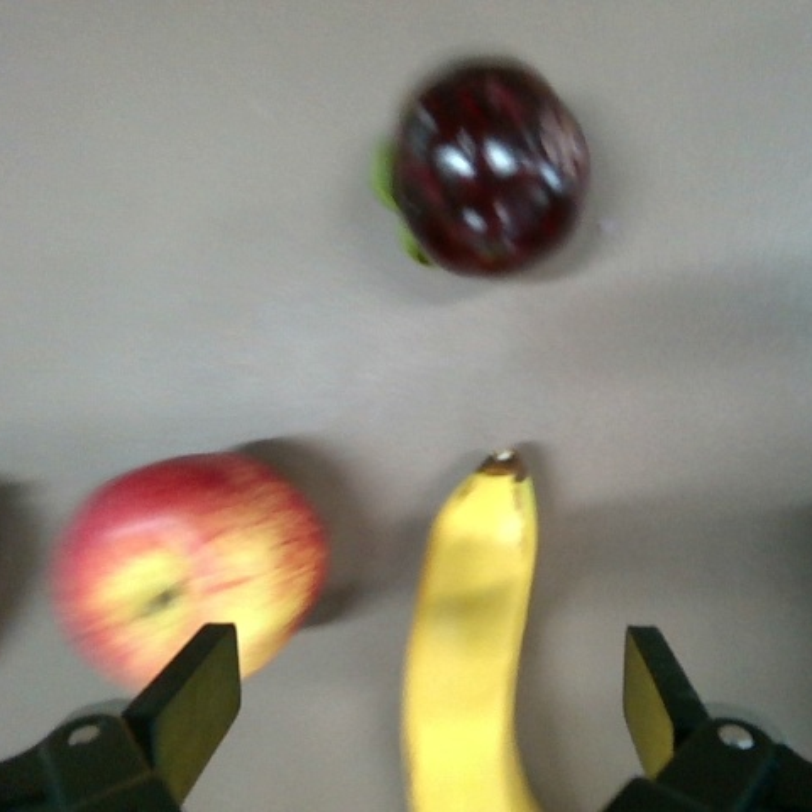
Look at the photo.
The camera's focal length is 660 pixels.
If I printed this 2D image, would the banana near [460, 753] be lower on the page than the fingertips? Yes.
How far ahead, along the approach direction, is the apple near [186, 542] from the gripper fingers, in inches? 0.8 inches.
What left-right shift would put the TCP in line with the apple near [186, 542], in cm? Left 6.9 centimetres.
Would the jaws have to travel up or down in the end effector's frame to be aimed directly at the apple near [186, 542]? Up.
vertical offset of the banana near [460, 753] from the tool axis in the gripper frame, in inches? Down 1.9 inches.
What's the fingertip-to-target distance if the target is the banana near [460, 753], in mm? 60 millimetres.
